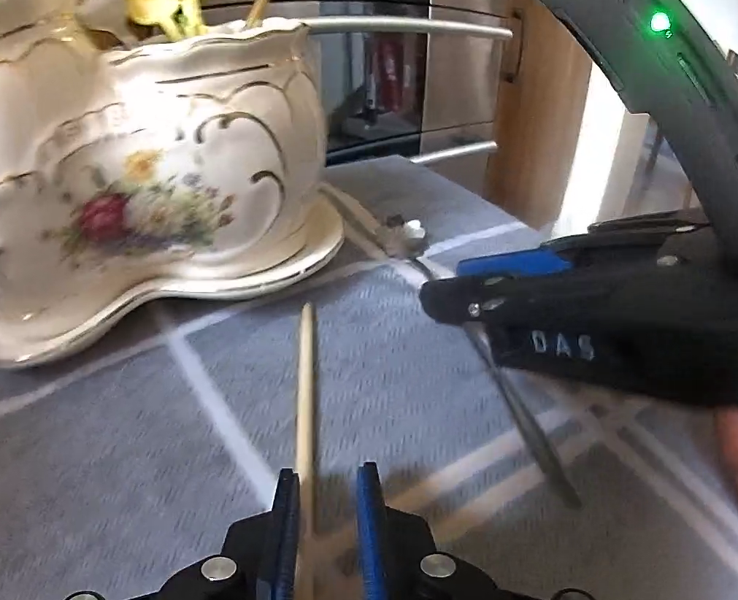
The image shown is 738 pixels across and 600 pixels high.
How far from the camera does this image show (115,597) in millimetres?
93

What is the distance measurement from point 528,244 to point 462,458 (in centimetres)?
15.6

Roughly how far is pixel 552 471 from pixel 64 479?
0.17m

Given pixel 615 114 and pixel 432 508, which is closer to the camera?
pixel 432 508

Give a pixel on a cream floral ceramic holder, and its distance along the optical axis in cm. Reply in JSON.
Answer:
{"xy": [110, 180], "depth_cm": 13.1}

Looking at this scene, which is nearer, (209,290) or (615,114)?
(209,290)

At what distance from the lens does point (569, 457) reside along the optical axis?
143 mm

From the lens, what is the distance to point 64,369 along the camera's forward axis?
16.1cm

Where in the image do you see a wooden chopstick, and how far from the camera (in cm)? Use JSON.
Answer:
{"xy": [306, 443], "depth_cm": 14.4}

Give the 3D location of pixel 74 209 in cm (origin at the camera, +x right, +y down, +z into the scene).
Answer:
(-9.7, -3.4, 12.7)

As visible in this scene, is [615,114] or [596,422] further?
[615,114]

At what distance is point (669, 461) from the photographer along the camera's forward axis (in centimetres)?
14.1

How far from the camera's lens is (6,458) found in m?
0.12

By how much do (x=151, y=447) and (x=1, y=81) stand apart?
0.14 meters

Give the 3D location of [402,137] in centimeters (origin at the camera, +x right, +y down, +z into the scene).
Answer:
(5.4, -25.2, 66.4)

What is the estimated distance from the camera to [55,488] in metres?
0.12

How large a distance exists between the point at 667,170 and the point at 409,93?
91.28 inches

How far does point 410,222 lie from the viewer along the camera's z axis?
0.24m

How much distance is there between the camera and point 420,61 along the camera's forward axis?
0.60 m
